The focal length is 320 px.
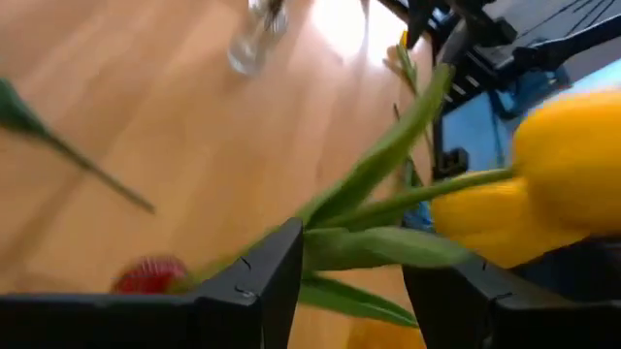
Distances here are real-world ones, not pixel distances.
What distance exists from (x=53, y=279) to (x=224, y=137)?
0.723 feet

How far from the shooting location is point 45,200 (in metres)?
0.281

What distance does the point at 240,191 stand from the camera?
382 mm

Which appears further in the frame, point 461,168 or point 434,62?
point 434,62

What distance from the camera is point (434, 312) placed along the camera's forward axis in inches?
2.64

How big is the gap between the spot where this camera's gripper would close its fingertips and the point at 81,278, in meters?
0.279

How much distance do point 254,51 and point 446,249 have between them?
41.7 centimetres

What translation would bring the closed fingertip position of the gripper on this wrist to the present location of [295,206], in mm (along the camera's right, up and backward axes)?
(-34, -19, -304)

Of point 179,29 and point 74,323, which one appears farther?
point 179,29

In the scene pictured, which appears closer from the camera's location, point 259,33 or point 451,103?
point 259,33

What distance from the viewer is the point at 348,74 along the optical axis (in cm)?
57.6

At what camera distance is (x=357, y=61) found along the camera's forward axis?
0.604 m

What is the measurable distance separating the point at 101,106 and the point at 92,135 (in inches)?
1.43

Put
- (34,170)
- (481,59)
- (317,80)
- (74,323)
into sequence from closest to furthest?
1. (74,323)
2. (34,170)
3. (317,80)
4. (481,59)

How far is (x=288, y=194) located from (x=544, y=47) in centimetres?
81.2

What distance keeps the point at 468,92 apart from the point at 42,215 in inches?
39.80

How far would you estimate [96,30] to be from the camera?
0.362 meters

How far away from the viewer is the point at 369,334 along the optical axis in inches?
15.27

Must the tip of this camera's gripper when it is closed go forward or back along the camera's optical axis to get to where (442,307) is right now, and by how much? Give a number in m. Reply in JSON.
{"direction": "back", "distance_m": 0.046}

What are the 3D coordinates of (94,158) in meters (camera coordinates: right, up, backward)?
(-0.220, 0.020, -0.313)

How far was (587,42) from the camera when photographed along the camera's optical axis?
720 mm

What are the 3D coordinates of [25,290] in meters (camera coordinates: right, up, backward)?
(-0.234, -0.091, -0.253)

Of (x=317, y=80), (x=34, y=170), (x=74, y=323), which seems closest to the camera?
(x=74, y=323)

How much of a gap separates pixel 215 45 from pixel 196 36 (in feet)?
0.089

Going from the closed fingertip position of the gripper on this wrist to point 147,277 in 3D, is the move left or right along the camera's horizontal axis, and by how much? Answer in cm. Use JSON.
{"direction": "left", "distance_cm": 16.8}

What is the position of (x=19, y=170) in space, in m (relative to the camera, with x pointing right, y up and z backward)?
(-0.264, 0.007, -0.279)

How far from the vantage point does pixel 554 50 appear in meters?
0.781
